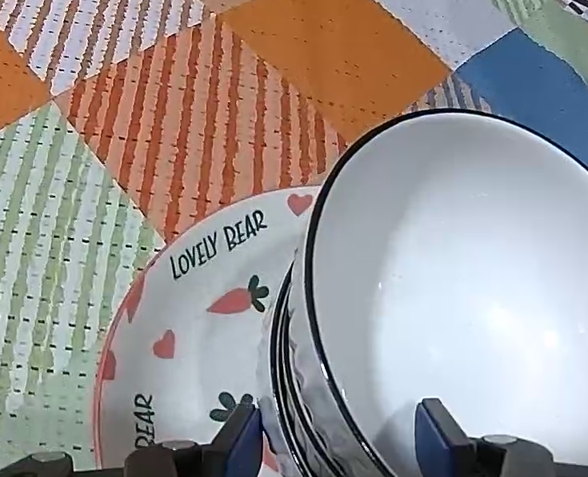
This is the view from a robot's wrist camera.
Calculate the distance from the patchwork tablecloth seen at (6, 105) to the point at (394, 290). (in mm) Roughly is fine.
223
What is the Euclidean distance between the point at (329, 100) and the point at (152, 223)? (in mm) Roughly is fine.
135
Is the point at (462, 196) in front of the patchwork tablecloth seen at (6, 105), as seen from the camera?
yes
